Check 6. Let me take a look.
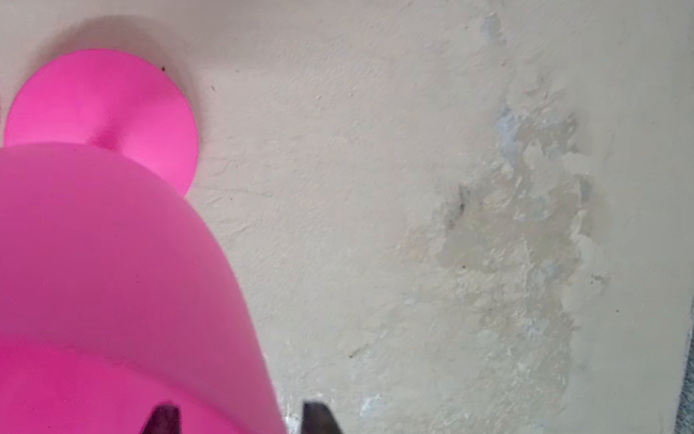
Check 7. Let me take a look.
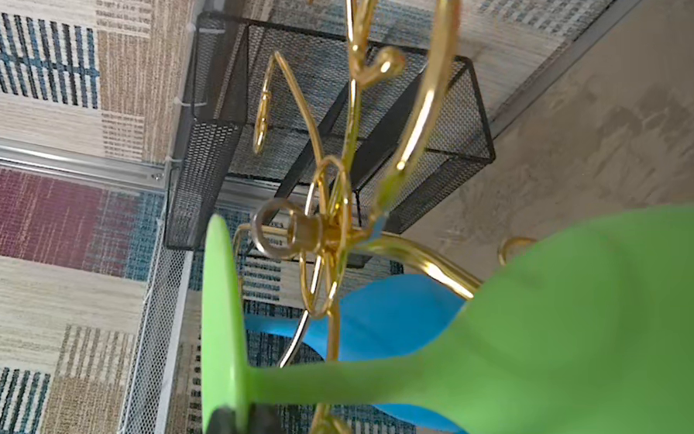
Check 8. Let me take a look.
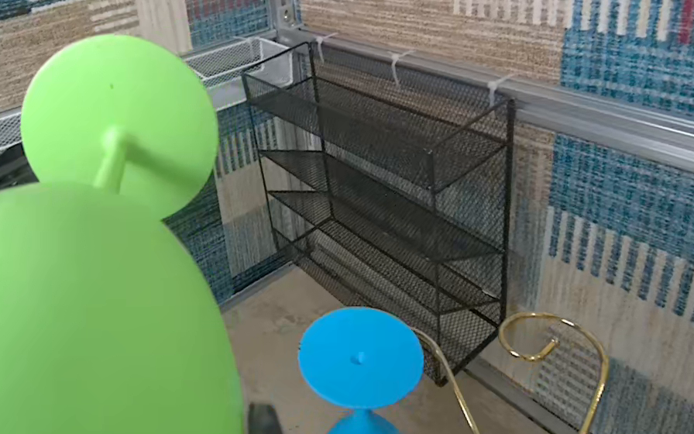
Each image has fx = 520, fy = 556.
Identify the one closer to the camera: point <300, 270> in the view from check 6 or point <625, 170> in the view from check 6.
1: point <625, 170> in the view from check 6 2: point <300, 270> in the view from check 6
2
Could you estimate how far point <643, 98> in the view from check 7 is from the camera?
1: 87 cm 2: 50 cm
2
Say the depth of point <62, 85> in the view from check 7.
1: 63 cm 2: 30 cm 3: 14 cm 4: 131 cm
1
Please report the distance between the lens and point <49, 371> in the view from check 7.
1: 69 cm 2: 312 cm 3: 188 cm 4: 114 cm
1
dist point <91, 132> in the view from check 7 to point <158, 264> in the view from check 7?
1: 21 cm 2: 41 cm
1
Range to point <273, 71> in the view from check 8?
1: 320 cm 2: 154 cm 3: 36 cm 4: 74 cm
4
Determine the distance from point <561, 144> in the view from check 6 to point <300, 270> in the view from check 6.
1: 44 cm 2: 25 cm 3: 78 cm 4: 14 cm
4
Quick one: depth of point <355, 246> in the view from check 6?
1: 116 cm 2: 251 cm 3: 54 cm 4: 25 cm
4
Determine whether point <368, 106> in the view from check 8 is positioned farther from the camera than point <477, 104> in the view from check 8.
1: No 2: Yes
2
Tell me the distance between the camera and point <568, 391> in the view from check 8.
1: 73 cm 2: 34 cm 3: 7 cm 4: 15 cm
1
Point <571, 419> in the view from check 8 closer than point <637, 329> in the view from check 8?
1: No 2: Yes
1
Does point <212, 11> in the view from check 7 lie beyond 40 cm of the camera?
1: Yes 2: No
1
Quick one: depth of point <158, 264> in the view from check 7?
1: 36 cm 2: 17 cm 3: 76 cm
3
